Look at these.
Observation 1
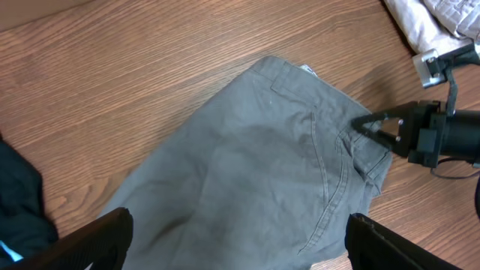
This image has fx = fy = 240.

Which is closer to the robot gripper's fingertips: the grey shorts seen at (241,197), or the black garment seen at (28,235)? grey shorts
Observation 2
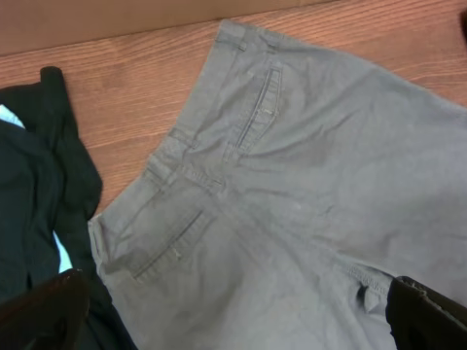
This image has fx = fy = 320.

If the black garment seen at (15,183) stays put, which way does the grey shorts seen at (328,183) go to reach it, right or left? left
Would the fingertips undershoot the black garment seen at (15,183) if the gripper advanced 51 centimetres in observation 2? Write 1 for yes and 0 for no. 0
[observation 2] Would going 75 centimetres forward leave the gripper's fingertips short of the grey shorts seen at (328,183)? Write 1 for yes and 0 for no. 0
